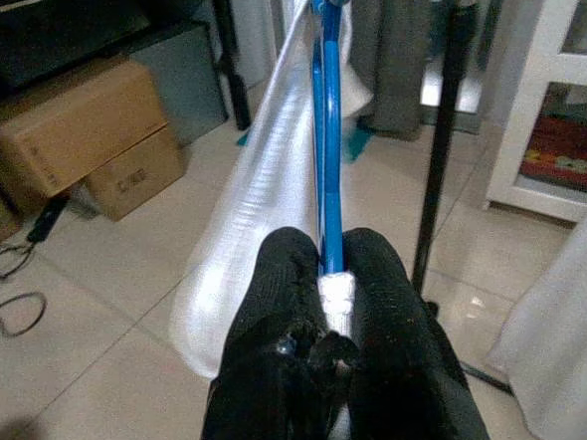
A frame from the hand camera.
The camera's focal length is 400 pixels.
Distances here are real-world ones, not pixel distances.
Work out how far the spot at 563,117 is from the spot at 371,306. A rough figure will do.

Around 1140 millimetres

the spot at 105,375 or the spot at 505,371 nearer to camera

The spot at 505,371

Tell me which of the spot at 371,306 and the spot at 22,257 is more distant from the lens.

The spot at 22,257

Is the camera more than 500 millimetres away from the spot at 518,394? True or false?

True

What distance is there between the spot at 518,394 and the spot at 105,375? A rough figure will do.

Around 880 millimetres

Tell me how far into the scene the spot at 54,135 sits, measured from the camera. A rough figure will do.

Around 1066 millimetres

Distance, the spot at 505,371 to the spot at 54,135? A rough figure will do.

Around 1221 millimetres

The spot at 563,117 closer than 400 millimetres to the lens? True or false?

False

